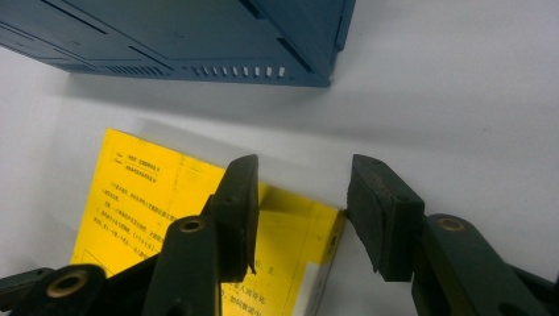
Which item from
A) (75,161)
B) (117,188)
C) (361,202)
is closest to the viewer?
(361,202)

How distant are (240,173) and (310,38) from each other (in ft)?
0.173

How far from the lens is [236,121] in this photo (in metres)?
0.147

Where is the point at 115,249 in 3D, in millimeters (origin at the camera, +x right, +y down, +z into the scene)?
(-86, 48, 150)

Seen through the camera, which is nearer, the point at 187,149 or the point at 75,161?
the point at 187,149

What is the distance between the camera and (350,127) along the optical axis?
0.117m

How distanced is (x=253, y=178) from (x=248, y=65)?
0.183 feet

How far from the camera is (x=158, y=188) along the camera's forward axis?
140 millimetres

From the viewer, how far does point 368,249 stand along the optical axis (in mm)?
78

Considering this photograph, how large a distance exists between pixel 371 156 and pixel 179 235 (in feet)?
0.253

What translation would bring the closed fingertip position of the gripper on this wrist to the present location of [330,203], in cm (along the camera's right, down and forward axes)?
(1.2, 1.2, 0.4)

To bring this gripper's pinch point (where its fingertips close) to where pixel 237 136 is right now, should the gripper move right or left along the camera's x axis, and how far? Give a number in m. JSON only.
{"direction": "left", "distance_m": 0.030}

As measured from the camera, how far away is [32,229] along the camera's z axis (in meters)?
0.241

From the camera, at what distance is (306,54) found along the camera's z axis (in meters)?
0.099

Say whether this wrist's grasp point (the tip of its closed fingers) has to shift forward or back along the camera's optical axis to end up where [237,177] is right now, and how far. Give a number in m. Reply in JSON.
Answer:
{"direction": "back", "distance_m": 0.032}

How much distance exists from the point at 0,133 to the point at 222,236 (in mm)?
380

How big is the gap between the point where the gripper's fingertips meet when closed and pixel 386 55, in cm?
5.8

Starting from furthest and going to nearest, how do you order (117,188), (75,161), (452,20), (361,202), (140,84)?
1. (75,161)
2. (140,84)
3. (117,188)
4. (452,20)
5. (361,202)

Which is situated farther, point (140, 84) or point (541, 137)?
point (140, 84)

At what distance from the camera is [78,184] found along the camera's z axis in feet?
0.706

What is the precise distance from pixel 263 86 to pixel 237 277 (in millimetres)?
97

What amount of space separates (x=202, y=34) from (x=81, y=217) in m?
0.182

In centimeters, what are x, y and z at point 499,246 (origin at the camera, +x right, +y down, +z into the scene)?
(6.8, 2.7, 8.7)

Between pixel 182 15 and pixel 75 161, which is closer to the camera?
pixel 182 15

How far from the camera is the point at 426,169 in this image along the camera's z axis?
0.100m

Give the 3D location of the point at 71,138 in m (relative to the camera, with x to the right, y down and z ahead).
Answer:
(-0.169, -0.016, 0.231)

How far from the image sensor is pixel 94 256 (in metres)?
0.159
